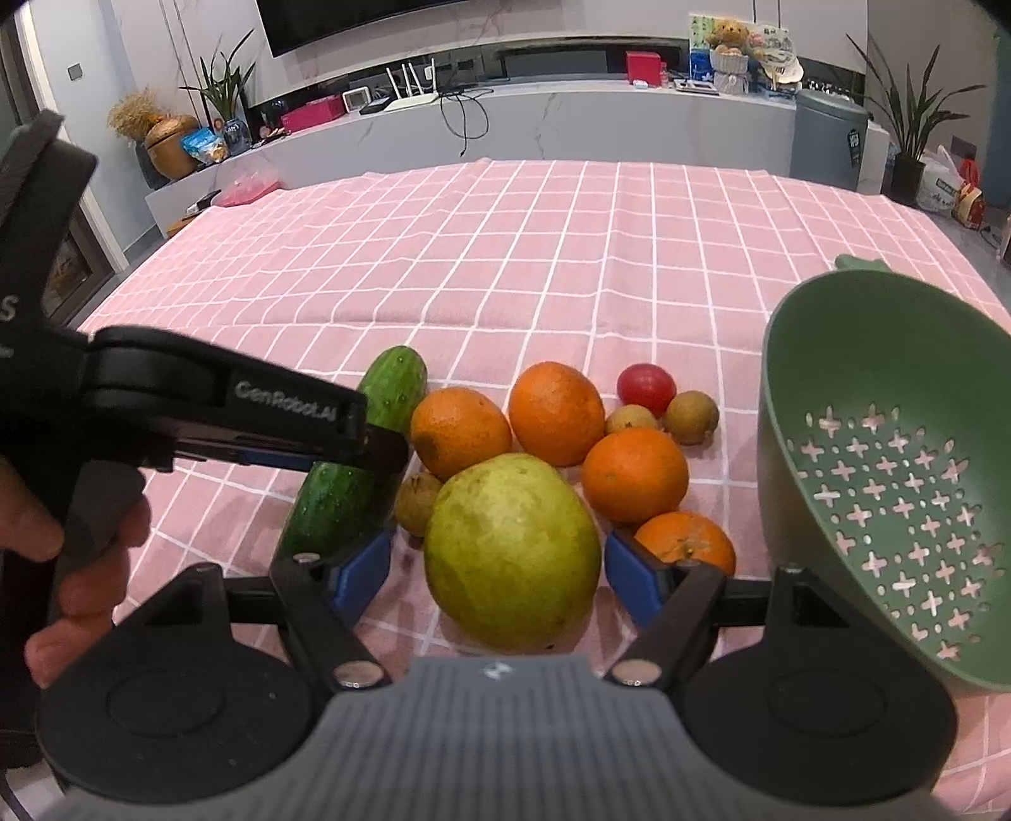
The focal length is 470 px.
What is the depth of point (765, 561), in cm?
17.5
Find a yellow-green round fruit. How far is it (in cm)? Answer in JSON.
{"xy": [510, 540], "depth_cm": 14.7}
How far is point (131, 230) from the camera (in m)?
1.976
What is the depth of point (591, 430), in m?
0.210
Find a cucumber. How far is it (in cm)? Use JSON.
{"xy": [342, 506], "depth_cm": 18.1}
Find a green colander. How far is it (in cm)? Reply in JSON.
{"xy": [886, 408], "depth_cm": 20.0}
